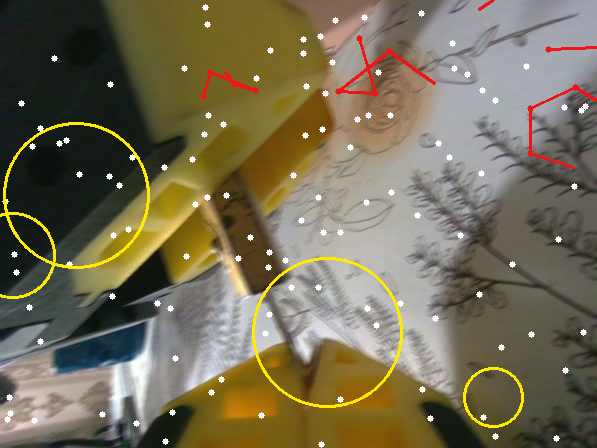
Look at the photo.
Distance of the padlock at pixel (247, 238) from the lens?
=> 7.1 cm
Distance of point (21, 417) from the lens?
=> 62.4 cm
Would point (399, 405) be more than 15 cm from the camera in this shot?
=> no
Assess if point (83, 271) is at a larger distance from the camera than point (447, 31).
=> no
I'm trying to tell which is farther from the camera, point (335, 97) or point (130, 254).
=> point (335, 97)
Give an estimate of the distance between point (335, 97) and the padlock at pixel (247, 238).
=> 6.9 cm
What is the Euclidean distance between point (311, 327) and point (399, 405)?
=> 6.3 cm
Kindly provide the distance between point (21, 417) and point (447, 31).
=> 83.8 cm
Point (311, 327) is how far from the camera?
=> 12.4 cm
